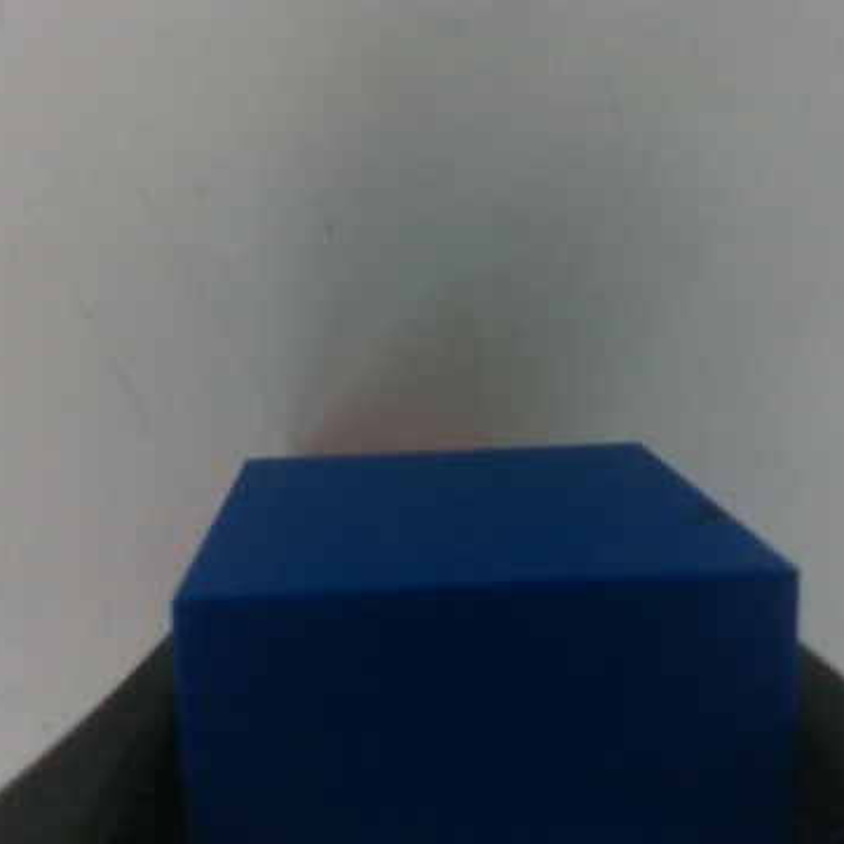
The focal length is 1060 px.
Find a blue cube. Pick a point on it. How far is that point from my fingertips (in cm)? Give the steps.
Where the fingertips would meet: pixel (470, 699), depth ≈ 11.9 cm
Blue cube: pixel (484, 613), depth ≈ 9.6 cm
Forward = object depth − fingertip depth = 9.6 − 11.9 = -2.3 cm
Right of the fingertips ≈ 0.0 cm
Down from the fingertips ≈ -1.4 cm
Total distance = √(forward² + right² + down²) = √((-2.3)² + 0.0² + (-1.4)²) = 2.7 cm
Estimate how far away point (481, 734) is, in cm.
9.3
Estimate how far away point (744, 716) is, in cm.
10.1
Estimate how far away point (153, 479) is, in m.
0.239
